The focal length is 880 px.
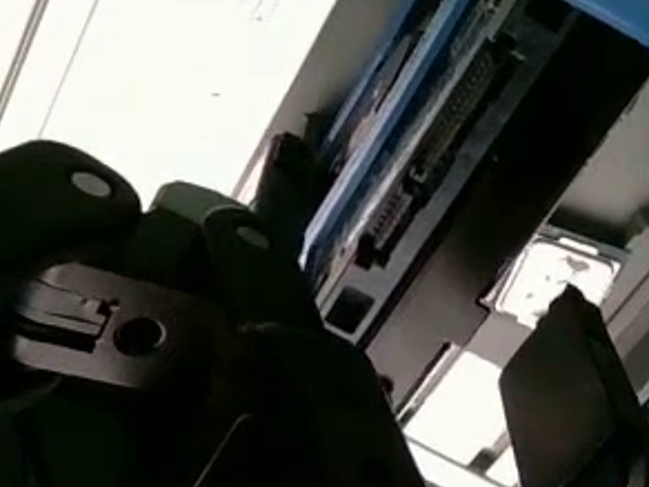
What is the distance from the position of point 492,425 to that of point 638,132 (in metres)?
0.128

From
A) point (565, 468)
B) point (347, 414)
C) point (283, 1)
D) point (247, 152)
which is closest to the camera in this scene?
point (347, 414)

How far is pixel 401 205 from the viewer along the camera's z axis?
0.447 feet

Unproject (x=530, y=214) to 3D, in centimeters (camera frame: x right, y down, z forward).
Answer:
(3.1, -0.4, 13.3)

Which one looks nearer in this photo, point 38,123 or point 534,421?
point 534,421

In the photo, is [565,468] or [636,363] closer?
[565,468]

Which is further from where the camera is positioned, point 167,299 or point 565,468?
point 565,468

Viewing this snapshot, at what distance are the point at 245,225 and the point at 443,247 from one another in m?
0.034

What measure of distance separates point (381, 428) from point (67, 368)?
37mm

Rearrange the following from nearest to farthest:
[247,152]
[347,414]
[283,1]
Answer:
[347,414], [283,1], [247,152]

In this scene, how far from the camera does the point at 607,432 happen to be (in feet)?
0.396

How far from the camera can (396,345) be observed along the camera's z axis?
145 mm

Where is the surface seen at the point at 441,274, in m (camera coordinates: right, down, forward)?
(0.019, 0.005, 0.139)

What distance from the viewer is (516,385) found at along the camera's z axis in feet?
0.503

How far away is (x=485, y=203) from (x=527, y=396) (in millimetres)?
37

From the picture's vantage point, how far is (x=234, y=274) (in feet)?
0.352

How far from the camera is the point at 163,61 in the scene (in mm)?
288

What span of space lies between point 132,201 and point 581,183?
20.8 centimetres

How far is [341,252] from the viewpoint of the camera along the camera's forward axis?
0.146m

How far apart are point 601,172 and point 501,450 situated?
12.4 centimetres

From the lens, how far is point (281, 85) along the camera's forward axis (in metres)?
0.288

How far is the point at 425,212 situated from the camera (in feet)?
0.444

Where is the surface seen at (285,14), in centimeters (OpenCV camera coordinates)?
(-1.2, -7.0, 27.9)
